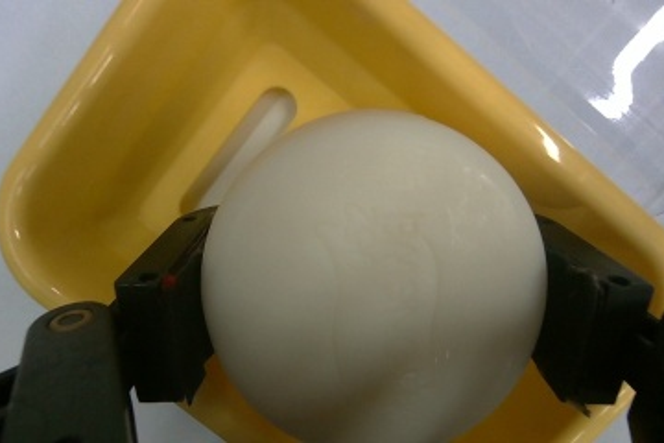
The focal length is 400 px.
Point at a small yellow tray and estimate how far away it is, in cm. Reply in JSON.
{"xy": [187, 58], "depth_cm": 9.3}
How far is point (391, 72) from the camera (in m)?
0.08
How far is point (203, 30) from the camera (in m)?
0.09
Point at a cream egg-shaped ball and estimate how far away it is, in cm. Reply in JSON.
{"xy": [375, 279], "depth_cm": 6.7}
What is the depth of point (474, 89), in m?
0.08
